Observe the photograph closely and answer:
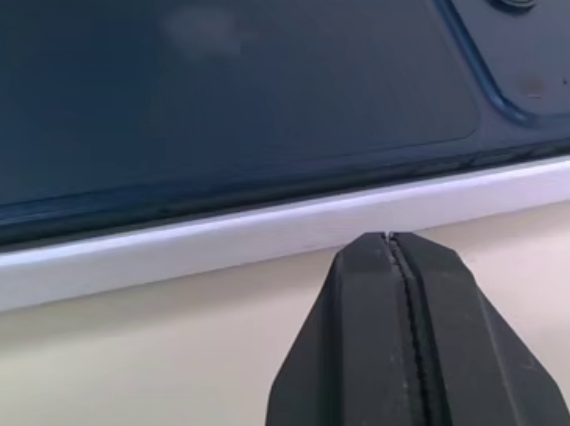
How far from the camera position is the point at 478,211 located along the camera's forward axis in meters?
0.17

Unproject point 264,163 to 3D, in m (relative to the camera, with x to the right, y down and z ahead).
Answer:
(-0.004, -0.011, 0.134)

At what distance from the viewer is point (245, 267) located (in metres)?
0.15

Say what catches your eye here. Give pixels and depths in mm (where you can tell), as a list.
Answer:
- phone (183, 55)
- box (231, 244): 138 mm

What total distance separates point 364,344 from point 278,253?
0.08 meters

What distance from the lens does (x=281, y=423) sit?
0.209ft

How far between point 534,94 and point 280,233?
8.0 cm

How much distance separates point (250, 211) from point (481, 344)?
7.6 cm

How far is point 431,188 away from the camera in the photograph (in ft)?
0.48

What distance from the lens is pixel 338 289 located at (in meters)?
0.07

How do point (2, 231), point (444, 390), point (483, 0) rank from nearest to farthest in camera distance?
point (444, 390)
point (2, 231)
point (483, 0)

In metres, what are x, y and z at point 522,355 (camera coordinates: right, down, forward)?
(0.027, 0.016, 0.069)

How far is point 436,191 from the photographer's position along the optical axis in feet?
0.48

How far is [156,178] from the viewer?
128mm

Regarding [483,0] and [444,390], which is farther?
[483,0]

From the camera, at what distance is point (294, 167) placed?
0.444 feet

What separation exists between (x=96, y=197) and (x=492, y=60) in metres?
0.11

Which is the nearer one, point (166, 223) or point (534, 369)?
point (534, 369)
